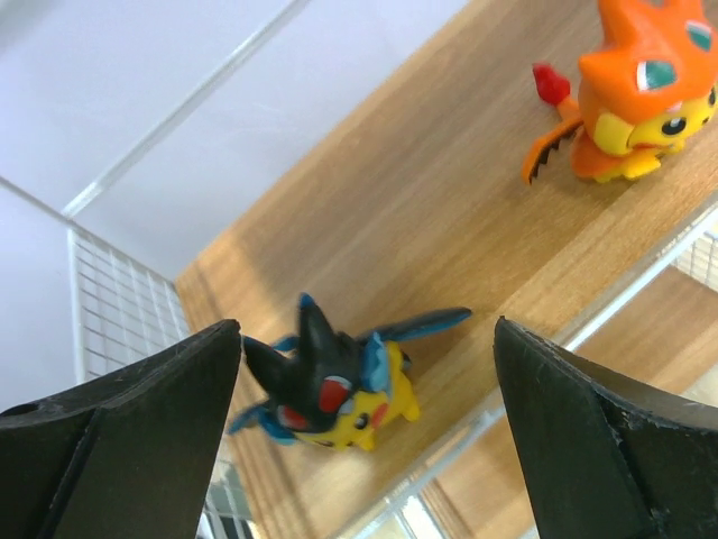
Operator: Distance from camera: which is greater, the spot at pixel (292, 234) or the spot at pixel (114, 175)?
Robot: the spot at pixel (114, 175)
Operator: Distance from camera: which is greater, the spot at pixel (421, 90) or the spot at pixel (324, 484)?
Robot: the spot at pixel (421, 90)
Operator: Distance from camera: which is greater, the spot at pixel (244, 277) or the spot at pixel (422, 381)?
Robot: the spot at pixel (244, 277)
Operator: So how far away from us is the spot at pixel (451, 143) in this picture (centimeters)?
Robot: about 22.5 cm
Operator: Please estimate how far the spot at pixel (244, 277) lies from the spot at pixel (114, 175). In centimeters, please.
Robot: about 25.4 cm
